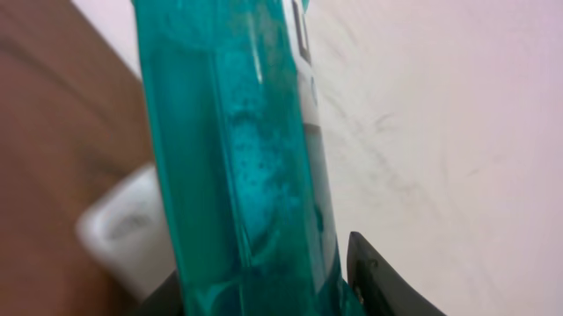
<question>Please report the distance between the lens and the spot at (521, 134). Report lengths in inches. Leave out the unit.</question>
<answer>8.3</answer>
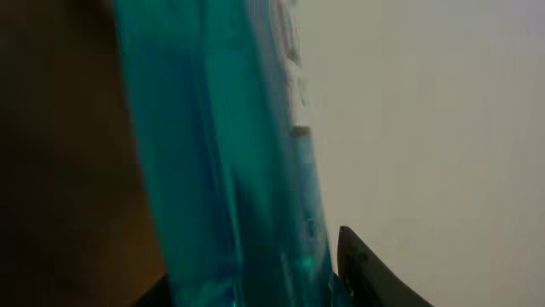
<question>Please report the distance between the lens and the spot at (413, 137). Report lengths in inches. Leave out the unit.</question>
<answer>7.1</answer>
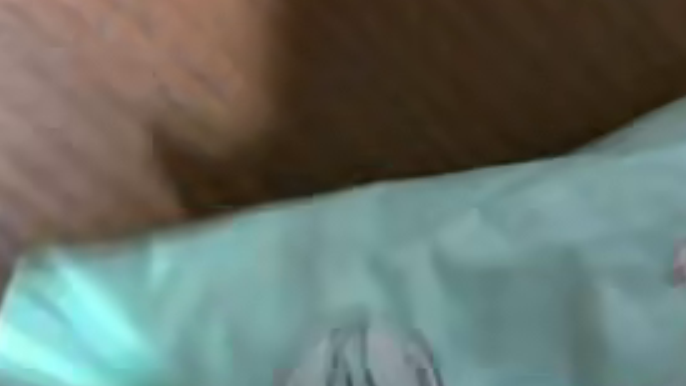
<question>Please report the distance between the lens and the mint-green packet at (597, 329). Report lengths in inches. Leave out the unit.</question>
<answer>3.4</answer>
